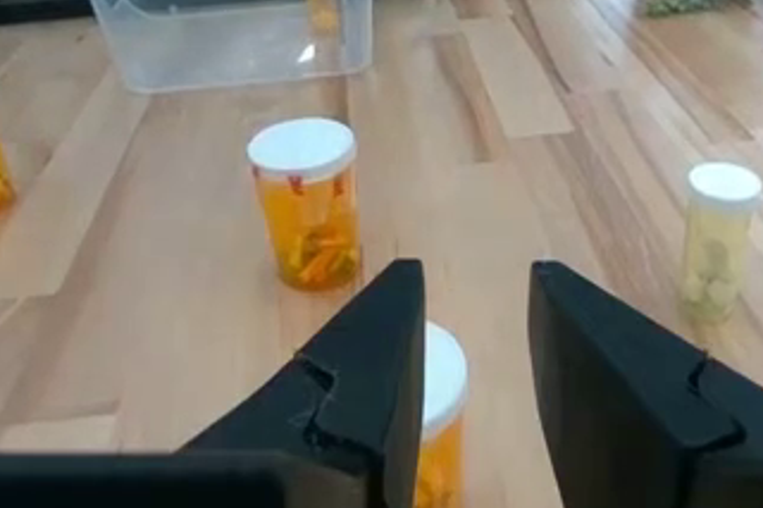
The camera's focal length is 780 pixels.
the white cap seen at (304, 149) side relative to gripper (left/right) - left
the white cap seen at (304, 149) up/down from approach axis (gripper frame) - down: 5 centimeters
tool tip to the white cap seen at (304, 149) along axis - 21 centimeters
